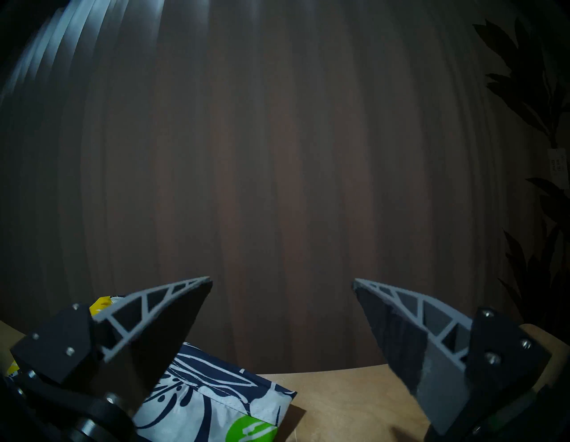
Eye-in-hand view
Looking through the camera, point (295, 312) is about 78 centimeters away.
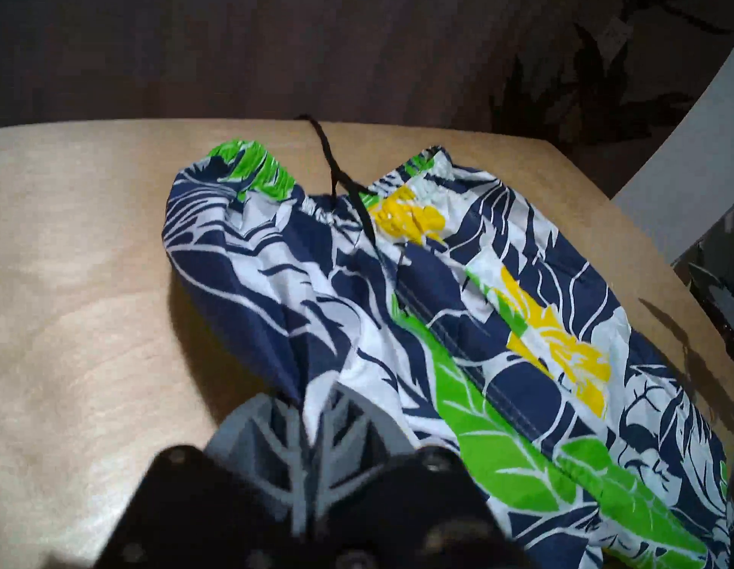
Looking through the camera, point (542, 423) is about 25 centimeters away.
